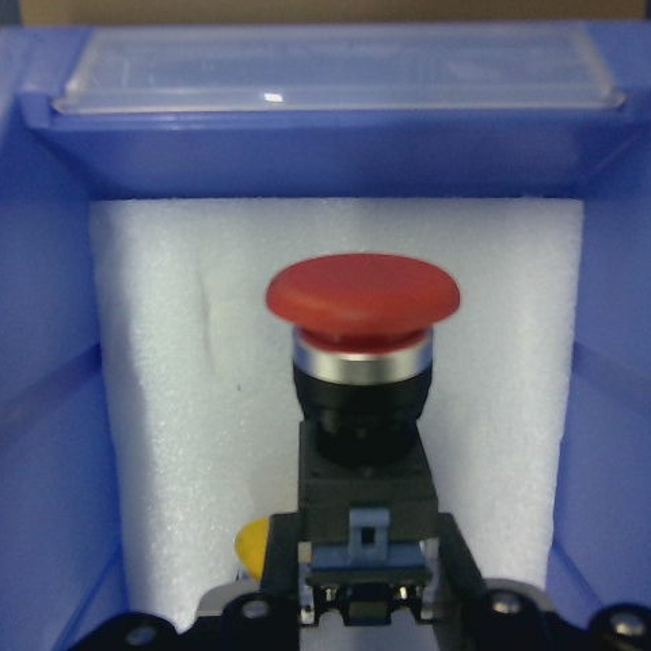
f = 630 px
Measured along its longest side, the red button at [360, 301] is about 0.04m.
Of the red button at [360, 301] and the white foam at [204, 407], the more distant from the viewpoint is the white foam.
